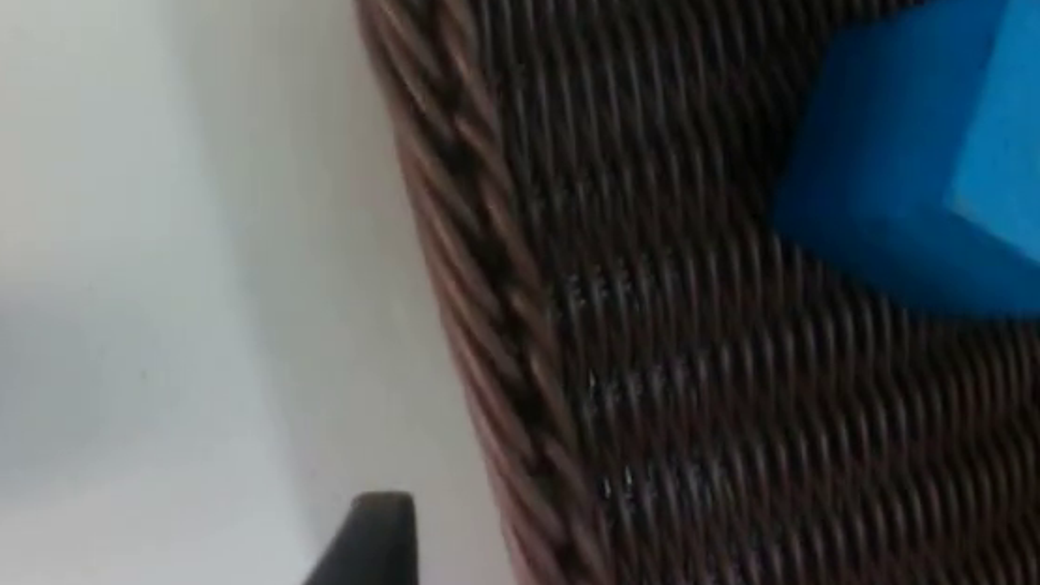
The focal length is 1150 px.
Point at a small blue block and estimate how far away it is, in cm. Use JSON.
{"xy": [909, 188], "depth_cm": 21.3}
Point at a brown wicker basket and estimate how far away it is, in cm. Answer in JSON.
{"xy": [767, 479], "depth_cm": 25.8}
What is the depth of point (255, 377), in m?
0.234
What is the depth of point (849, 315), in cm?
26.6
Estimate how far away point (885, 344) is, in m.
0.269
